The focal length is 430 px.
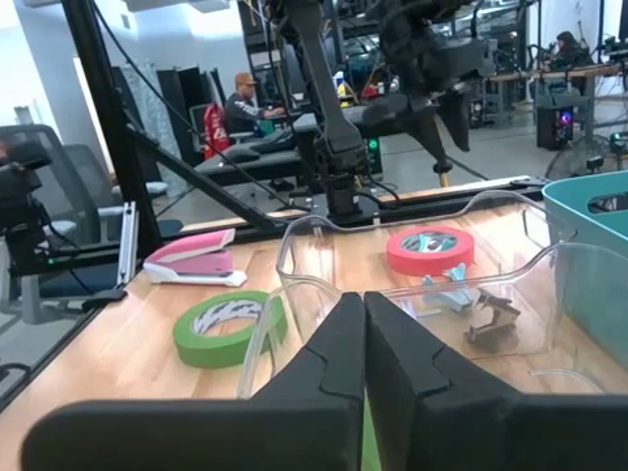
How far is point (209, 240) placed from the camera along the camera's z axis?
1.952ft

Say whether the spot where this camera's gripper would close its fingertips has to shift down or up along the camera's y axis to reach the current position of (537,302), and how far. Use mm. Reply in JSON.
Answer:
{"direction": "down", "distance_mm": 46}

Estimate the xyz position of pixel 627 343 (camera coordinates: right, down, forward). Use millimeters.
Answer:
(233, 80, 307)

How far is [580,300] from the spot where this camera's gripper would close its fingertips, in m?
0.341

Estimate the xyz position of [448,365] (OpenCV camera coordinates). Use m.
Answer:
(0.021, 0.021, 0.067)

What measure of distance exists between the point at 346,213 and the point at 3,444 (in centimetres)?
54.8

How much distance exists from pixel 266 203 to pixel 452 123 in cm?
68.9

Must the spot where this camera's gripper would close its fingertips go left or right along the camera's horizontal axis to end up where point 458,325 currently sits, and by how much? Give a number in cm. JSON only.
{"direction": "right", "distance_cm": 12.2}

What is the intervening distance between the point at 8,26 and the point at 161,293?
4.274m

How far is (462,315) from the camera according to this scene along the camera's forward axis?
0.390m

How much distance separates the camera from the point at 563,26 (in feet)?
14.375

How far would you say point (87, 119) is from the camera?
171.01 inches

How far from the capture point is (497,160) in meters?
3.853

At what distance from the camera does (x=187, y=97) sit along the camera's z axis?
494.1 cm

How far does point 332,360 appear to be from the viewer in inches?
2.71

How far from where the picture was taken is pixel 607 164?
2416 millimetres

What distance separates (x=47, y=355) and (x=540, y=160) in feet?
12.906

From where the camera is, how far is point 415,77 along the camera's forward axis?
494 mm

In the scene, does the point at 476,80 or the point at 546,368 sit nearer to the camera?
the point at 546,368

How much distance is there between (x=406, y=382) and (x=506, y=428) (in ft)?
0.096

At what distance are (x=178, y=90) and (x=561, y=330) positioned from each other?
5.104m

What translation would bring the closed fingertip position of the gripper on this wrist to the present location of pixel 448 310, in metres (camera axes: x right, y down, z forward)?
(0.110, 0.050, 0.278)

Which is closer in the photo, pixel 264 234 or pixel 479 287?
pixel 479 287

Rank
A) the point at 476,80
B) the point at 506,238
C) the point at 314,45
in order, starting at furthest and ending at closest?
the point at 314,45 > the point at 506,238 > the point at 476,80

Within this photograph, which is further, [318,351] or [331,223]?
[331,223]

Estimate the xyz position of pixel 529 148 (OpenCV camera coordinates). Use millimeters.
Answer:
(2118, -856, 4112)

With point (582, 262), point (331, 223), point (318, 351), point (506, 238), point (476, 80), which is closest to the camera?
point (318, 351)
